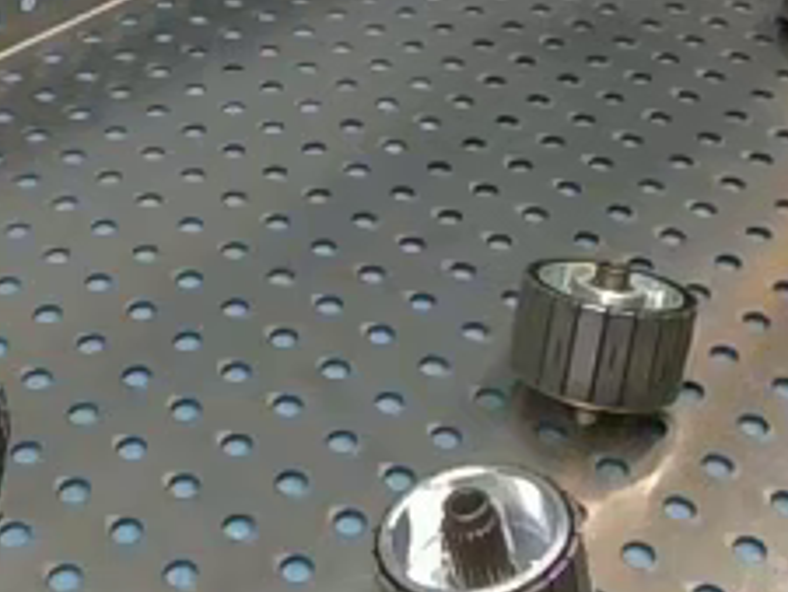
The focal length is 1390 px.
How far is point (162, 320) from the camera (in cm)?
30.2
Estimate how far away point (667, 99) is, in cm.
37.6
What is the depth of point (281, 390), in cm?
28.5
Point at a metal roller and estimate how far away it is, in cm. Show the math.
Pixel: (607, 331)
Edges: (517, 321), (686, 349)
Apparent size = √((686 - 517)² + (349 - 321)²) = 171 px
True size ≈ 3.2 cm
Depth = focal length · true size / apparent size = 1390 · 3.2 / 171 = 26.0 cm
